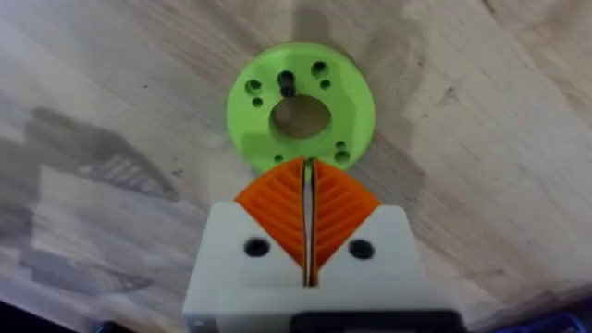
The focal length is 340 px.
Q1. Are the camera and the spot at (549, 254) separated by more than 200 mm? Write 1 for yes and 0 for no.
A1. 1

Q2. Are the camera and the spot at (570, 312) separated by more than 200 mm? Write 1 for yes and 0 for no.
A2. 1

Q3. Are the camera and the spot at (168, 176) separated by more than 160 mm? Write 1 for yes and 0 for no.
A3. 1

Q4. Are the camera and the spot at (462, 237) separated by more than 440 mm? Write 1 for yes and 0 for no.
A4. 0

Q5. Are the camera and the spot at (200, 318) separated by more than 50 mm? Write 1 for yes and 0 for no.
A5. 1

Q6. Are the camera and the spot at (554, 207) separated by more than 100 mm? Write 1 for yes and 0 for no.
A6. 1

